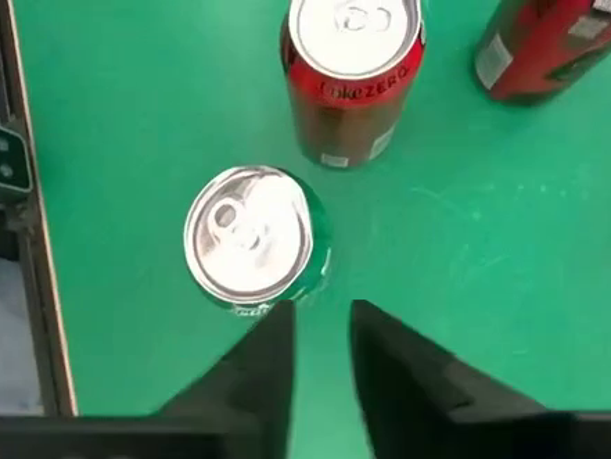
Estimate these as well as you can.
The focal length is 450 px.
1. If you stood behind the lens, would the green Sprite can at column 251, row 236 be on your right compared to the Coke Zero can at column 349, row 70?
no
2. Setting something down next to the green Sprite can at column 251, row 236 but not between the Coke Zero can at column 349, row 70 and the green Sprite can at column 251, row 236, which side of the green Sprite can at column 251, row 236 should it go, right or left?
left
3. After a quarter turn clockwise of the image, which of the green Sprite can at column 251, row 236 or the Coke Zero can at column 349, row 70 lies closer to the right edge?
the Coke Zero can
